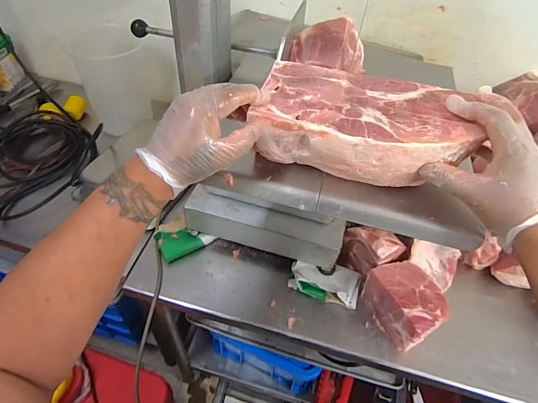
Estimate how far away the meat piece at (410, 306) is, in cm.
65.9
